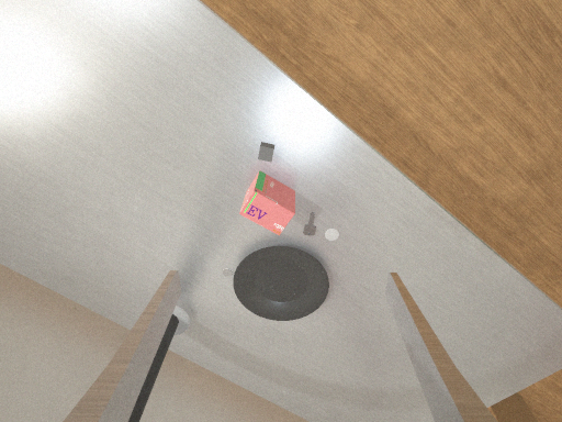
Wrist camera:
So how far away from us is the cube located at <266, 152> in this picture? Reply in plain English.
I'd estimate 47.3cm.
Is the distance from the camera to the coin located at <332, 234> greater than the distance to the box located at <269, 203>? Reply YES or NO.
YES
The key located at <310, 226> vs point <478, 154>: is the first one nearer the camera? Reply YES or NO.
YES
Find the real distance, not the image one, between the cube located at <266, 152> and the plate located at <281, 282>. Reply in plain English.
My estimate is 25.9cm.
